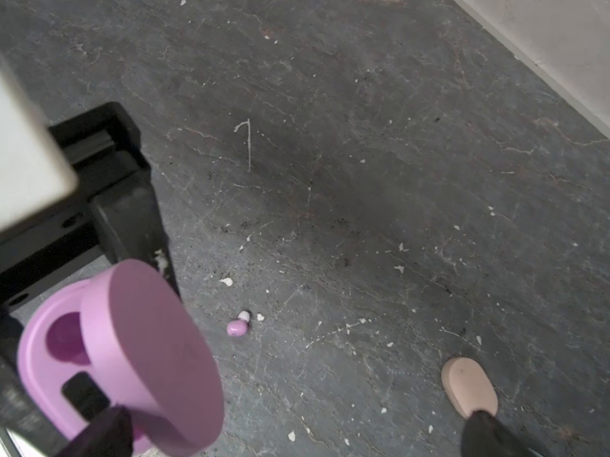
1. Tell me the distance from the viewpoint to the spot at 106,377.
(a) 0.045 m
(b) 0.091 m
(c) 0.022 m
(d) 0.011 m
(b)
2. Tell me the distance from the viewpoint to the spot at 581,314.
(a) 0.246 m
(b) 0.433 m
(b)
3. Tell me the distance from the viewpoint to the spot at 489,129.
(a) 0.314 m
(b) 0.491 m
(b)
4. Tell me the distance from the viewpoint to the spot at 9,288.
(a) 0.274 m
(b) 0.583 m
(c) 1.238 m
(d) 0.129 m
(d)
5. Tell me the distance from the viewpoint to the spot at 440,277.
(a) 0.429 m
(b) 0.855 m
(a)
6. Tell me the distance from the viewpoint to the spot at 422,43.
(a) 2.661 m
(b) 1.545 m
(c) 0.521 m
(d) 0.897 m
(c)
